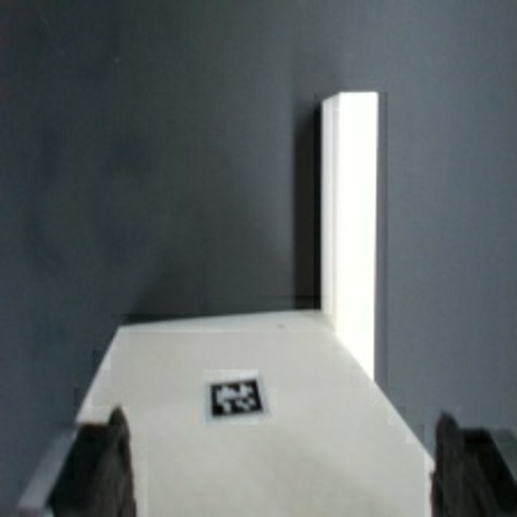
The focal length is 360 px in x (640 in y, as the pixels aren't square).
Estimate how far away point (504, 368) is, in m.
0.253
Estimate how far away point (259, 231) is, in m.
0.220
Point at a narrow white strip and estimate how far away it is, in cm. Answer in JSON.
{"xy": [351, 220], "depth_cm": 19.6}
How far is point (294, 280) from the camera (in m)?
0.225
